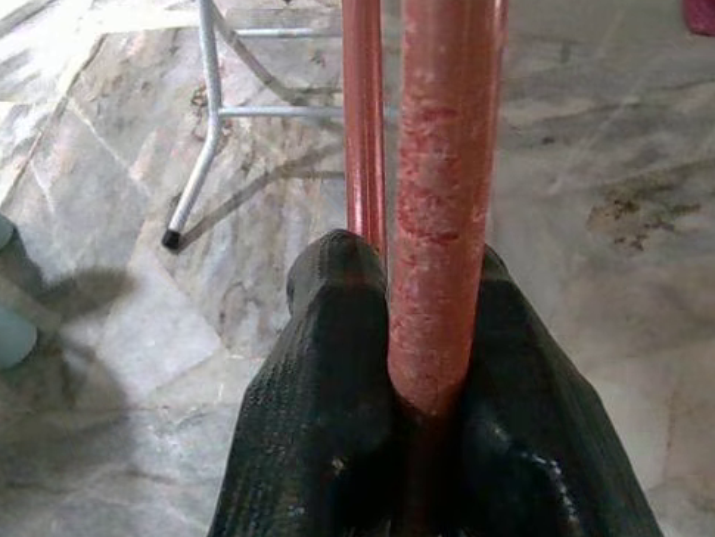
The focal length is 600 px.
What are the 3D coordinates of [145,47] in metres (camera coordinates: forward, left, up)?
(1.301, 0.477, 0.494)

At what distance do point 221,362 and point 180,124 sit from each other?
526 mm

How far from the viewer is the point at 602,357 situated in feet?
2.822

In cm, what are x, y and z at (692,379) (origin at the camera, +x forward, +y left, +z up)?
(84.5, -46.3, -15.3)

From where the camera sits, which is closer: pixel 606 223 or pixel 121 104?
pixel 606 223

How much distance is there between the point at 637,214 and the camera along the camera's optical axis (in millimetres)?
967

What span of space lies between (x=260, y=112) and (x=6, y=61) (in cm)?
75.5

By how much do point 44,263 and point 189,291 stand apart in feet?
0.910

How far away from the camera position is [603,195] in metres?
0.992

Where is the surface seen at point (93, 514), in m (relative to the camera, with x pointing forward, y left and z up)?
(0.811, 0.356, -0.330)

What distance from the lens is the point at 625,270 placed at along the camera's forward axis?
92.0 centimetres

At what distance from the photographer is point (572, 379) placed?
0.061 meters

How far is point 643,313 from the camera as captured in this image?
0.888 metres

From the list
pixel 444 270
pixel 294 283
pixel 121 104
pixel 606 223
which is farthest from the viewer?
pixel 121 104

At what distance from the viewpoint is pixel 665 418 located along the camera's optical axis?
82.3cm

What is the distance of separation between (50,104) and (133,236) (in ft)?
1.463

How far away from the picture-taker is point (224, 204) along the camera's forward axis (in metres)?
1.045

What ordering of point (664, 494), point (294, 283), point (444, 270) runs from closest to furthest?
1. point (444, 270)
2. point (294, 283)
3. point (664, 494)

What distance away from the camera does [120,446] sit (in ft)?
2.787

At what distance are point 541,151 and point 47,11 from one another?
1.224 metres

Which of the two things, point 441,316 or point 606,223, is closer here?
point 441,316

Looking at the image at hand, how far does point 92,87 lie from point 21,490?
0.814 m

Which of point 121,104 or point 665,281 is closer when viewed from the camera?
point 665,281
